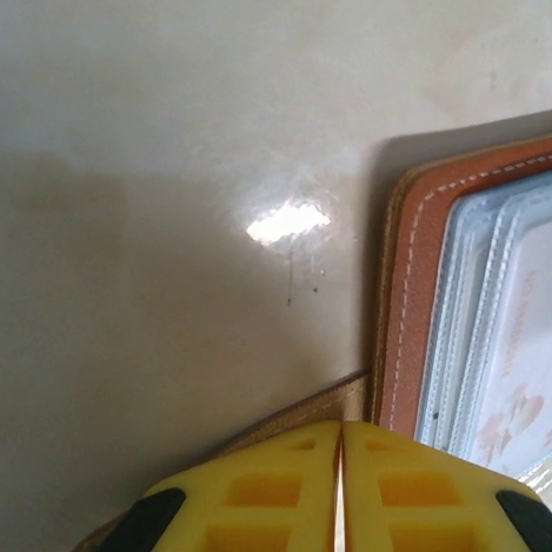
* **the tan strap at pixel (308, 408) lateral displacement:** Left: 6 mm.
* **the tan strap at pixel (308, 408) depth estimate:** 84 mm.
